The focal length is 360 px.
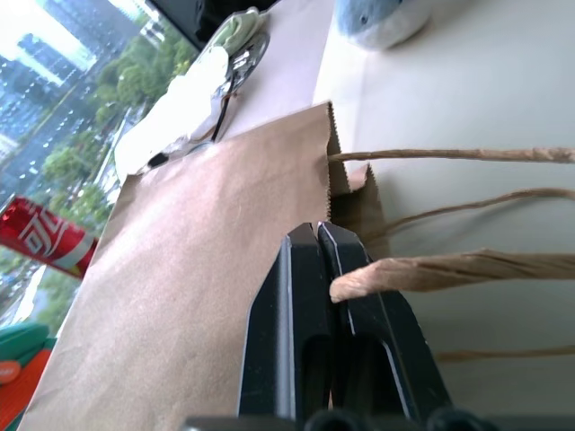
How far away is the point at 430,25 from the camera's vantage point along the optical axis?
9.75 inches

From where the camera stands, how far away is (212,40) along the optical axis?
0.499 meters

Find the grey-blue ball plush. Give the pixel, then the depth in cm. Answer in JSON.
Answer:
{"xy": [381, 22], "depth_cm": 25.1}

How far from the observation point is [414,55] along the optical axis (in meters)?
0.243

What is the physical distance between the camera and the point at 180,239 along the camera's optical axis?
0.168 meters

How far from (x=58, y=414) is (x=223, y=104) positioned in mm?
399

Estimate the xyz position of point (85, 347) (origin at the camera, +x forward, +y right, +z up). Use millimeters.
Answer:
(149, -85, -55)

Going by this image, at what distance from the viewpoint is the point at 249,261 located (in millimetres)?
131

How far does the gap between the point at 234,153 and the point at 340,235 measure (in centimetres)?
11.3

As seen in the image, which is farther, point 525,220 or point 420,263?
point 525,220

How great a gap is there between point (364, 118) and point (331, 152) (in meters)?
0.107

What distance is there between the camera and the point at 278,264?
0.075m

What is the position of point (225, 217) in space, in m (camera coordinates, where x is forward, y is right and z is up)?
(0.158, -0.027, 0.001)

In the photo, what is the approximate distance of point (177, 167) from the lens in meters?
0.215

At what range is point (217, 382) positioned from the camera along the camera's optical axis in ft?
0.334

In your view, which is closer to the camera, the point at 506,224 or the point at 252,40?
the point at 506,224

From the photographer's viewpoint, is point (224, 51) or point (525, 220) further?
point (224, 51)
